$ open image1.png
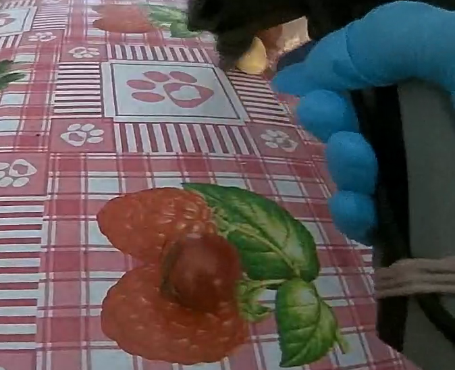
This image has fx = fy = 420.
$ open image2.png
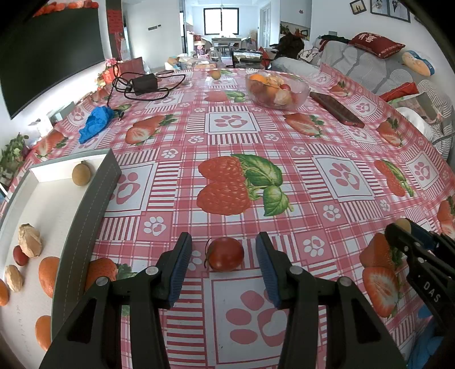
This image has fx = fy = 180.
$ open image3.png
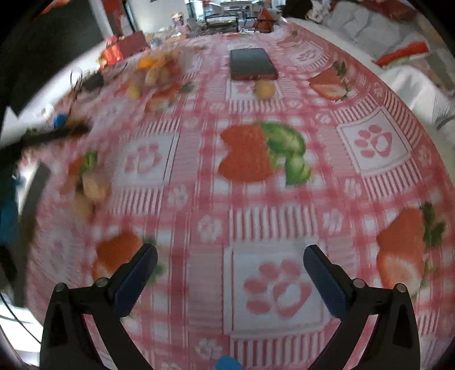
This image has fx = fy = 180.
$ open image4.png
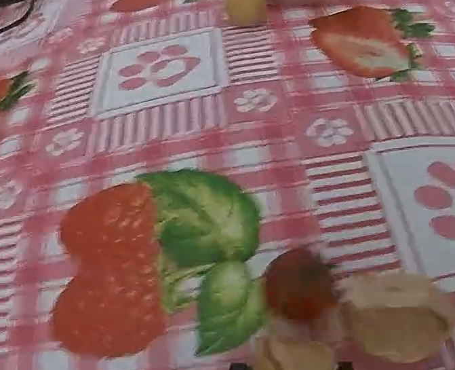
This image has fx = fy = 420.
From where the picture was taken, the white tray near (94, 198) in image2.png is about 12.3 cm away.
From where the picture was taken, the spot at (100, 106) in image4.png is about 21.7 cm away.
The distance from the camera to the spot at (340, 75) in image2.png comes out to 37.2 cm.
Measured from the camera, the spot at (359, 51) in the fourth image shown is 21.9 cm away.
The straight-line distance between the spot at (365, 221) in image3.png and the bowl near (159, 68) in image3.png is 34.1 cm.
